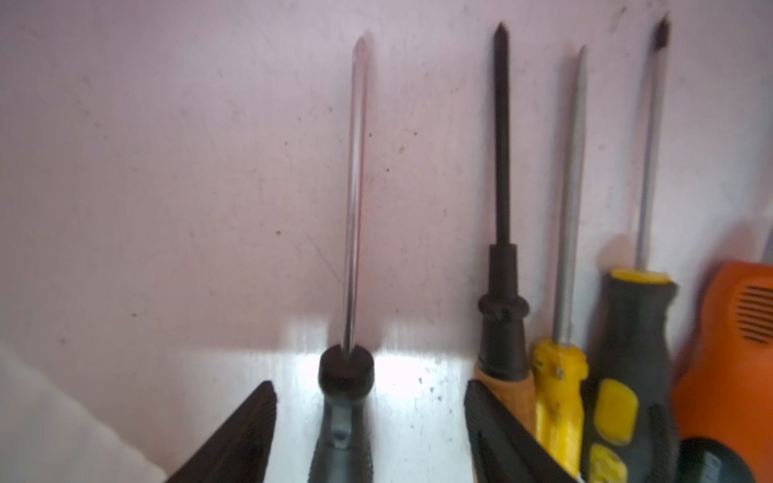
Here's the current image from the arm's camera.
<question>What horizontal-and-vertical displacement aligns the gripper with the screwdriver at (346,370)? Report lengths in inches.</question>
<answer>Shift it 0.4 in to the left and 0.5 in up.</answer>
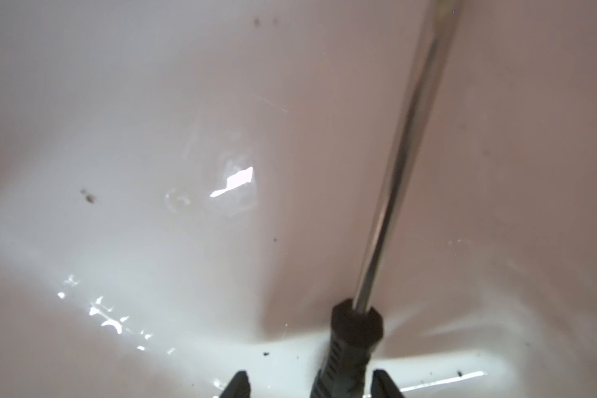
<question>What horizontal-and-vertical displacement aligns the gripper with the screwdriver at (347,348)? Report lengths in inches.</question>
<answer>Shift it 0.4 in to the right and 0.6 in up.</answer>
